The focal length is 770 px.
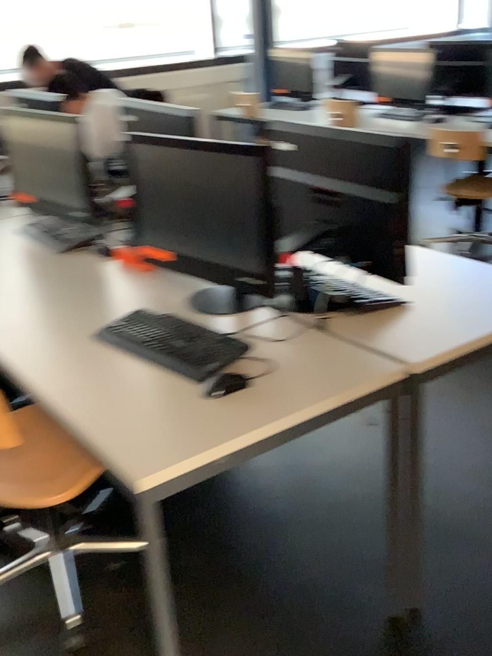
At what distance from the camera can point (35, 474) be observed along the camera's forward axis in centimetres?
205

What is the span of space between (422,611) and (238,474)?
835mm

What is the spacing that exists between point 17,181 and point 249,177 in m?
1.46

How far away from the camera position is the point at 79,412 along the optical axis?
1661 millimetres

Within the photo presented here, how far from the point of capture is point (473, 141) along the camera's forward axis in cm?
433

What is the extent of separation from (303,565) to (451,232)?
3114 mm

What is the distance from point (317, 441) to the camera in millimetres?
2785

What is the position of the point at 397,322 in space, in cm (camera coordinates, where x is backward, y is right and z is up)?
(-201, 40, 1)

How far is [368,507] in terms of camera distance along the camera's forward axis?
249 cm

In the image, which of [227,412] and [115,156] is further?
[115,156]

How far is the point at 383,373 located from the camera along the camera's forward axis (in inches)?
69.8

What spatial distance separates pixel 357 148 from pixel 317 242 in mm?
284

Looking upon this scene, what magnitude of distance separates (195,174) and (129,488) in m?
0.86

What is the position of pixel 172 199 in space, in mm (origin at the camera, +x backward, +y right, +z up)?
(-2030, -193, 340)

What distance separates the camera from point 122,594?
222 centimetres

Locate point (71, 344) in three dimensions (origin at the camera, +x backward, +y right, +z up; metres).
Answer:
(-2.01, -0.45, -0.04)

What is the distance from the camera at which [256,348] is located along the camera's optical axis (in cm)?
192

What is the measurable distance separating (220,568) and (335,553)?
13.5 inches

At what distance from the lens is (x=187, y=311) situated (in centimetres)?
216
